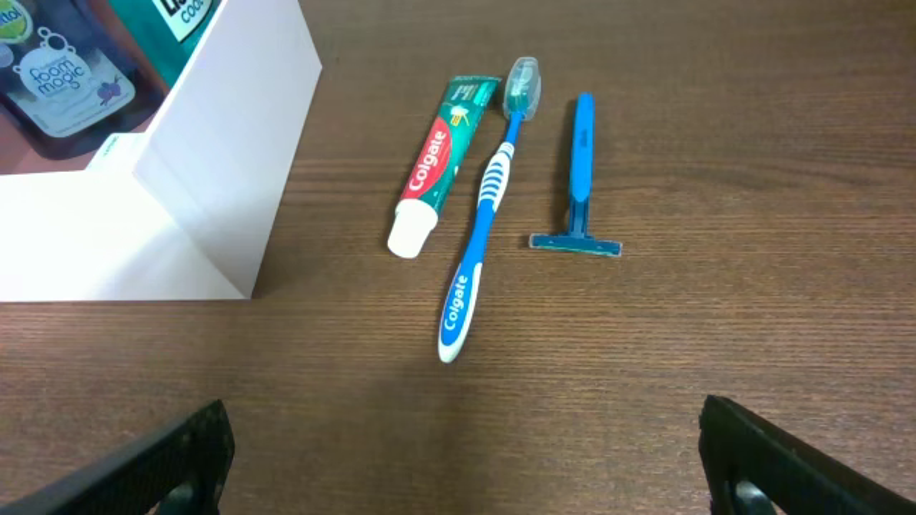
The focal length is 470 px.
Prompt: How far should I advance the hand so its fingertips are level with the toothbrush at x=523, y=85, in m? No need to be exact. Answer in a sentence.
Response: Measured along the approach axis, the fingertips are short of the toothbrush at x=523, y=85 by 0.22 m.

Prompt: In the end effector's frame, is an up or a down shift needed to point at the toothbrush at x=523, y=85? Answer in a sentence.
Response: In the gripper's own frame, the vertical direction toward the toothbrush at x=523, y=85 is up.

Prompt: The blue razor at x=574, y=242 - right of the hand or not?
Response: yep

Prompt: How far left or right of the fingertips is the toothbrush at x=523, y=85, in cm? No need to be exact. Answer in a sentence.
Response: The side-to-side move that centers the gripper on the toothbrush at x=523, y=85 is 4 cm right.

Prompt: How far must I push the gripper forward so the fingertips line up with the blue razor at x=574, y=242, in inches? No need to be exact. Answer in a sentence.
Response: Counting only the direction the gripper points, the blue razor at x=574, y=242 is ahead of the jaw tips by 5 in.

